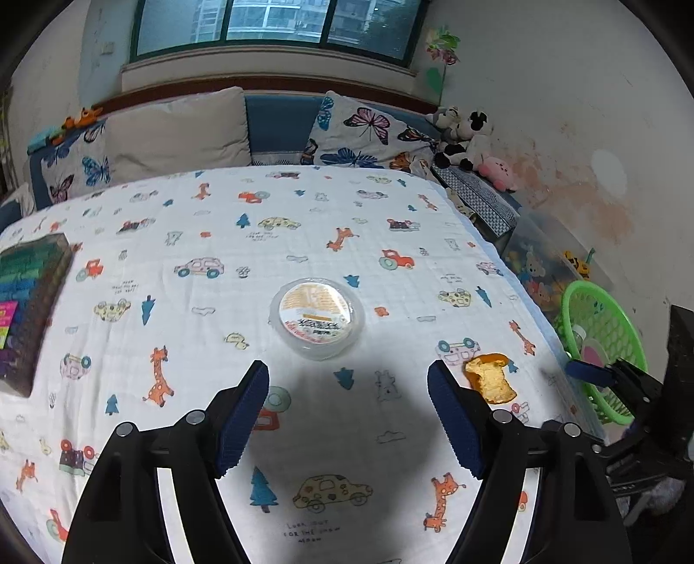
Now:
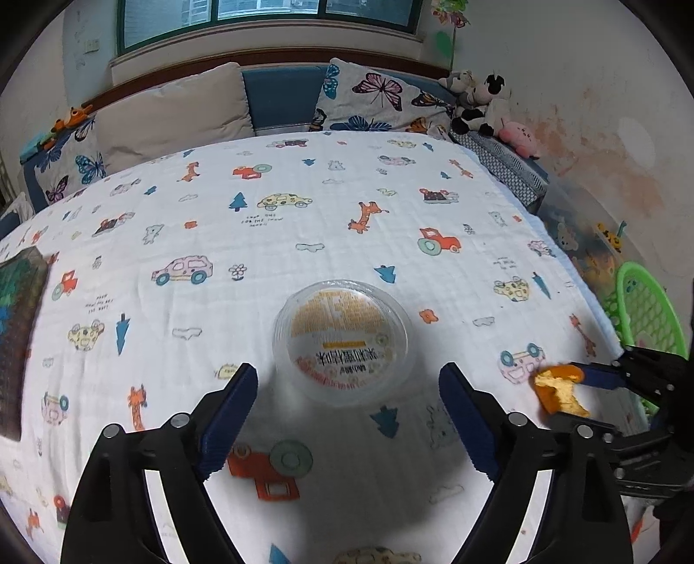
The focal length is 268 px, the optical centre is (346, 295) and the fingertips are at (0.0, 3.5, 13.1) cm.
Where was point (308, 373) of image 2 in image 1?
[292, 330]
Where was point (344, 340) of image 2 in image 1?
[317, 315]
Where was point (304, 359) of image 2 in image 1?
[290, 323]
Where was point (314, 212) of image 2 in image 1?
[301, 234]
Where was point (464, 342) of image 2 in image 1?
[408, 331]
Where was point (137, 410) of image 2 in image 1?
[158, 364]
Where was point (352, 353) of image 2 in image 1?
[322, 323]
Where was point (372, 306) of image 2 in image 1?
[338, 296]
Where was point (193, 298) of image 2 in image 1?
[208, 288]
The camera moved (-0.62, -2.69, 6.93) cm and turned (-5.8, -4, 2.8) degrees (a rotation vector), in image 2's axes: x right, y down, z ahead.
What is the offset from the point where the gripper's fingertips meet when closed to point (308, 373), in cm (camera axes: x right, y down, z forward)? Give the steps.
Same point in image 1: (292, 330)
Lens distortion: small
Without the rotation = (292, 330) rotated by (5.8, 4, -2.8) degrees = (313, 305)
Disparity in y = 305 - 373 = -68 px
Pixels from centre = 305 - 295 = 10 px
Depth = (focal length × move down - pixels from centre × move ahead) / disparity = (268 × (-2.69) - 10 × 6.93) / (-68) = (-720.92 - 69.3) / (-68) = -790.22 / (-68) = 11.6 cm
Right of the camera = (x - centre x) × depth / focal length = (308 - 346) × 11.6 / 268 = -1.6 cm
Down from the camera = (y - centre y) × depth / focal length = (373 - 295) × 11.6 / 268 = 3.4 cm
Offset = (right, down, depth) - fingertips = (-1.6, 3.4, 11.6) - (0.0, 3.5, 13.1) = (-1.6, -0.1, -1.5) cm
Between the fingers? yes
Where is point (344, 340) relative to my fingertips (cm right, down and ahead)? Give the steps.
Same point in image 1: (317, 315)
Lens distortion: small
Without the rotation = (317, 315) rotated by (5.8, 4, -2.8) degrees = (336, 289)
Disparity in y = 289 - 340 = -51 px
Pixels from centre = 289 - 295 = -6 px
Depth = (focal length × move down - pixels from centre × move ahead) / disparity = (268 × (-2.69) - (-6) × 6.93) / (-51) = (-720.92 - (-41.58)) / (-51) = -679.34 / (-51) = 13.3 cm
Right of the camera = (x - centre x) × depth / focal length = (344 - 346) × 13.3 / 268 = -0.1 cm
Down from the camera = (y - centre y) × depth / focal length = (340 - 295) × 13.3 / 268 = 2.2 cm
Offset = (right, down, depth) - fingertips = (-0.1, 2.2, 13.3) - (0.0, 3.5, 13.1) = (-0.1, -1.3, 0.2) cm
Between the fingers? maybe
